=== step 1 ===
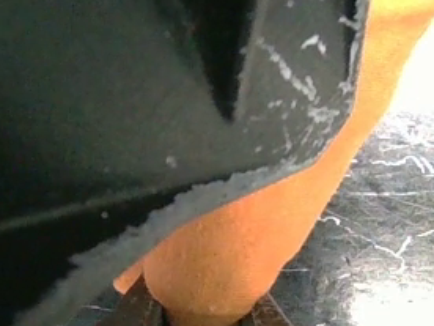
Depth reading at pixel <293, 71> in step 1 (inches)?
Roughly 2.6 inches
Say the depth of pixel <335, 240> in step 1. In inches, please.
Roughly 6.0 inches
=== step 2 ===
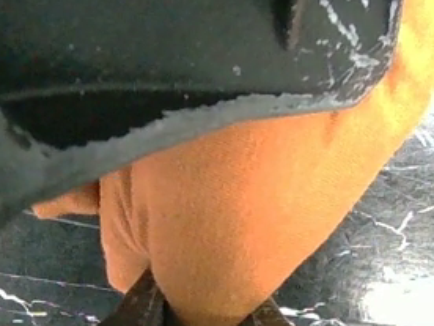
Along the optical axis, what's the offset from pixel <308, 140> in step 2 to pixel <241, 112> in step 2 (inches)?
Roughly -1.5 inches
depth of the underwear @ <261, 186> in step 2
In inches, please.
Roughly 4.1 inches
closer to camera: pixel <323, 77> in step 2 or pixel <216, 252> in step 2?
Pixel <323, 77> in step 2
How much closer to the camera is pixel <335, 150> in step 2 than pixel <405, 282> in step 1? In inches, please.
1.8 inches
